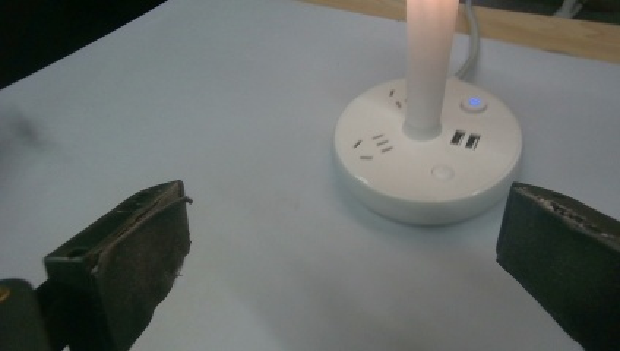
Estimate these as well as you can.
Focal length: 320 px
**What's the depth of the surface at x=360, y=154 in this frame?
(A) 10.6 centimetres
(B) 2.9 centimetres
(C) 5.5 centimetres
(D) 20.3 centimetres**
D

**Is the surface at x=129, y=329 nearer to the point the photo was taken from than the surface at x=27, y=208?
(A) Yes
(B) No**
A

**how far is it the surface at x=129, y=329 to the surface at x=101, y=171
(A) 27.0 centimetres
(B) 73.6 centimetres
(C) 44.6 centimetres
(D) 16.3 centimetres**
A

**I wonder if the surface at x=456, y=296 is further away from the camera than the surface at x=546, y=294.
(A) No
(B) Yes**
B

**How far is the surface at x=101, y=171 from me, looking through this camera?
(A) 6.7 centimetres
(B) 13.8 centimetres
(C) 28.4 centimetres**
C

